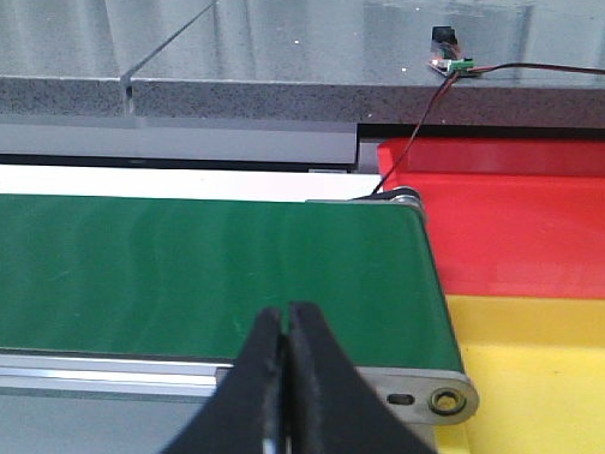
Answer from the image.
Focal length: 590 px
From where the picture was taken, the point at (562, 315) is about 37.2cm away.
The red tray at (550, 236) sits 49.5cm from the camera.
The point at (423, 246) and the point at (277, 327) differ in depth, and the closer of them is the point at (277, 327).
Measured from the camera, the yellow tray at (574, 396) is 34.4cm away.
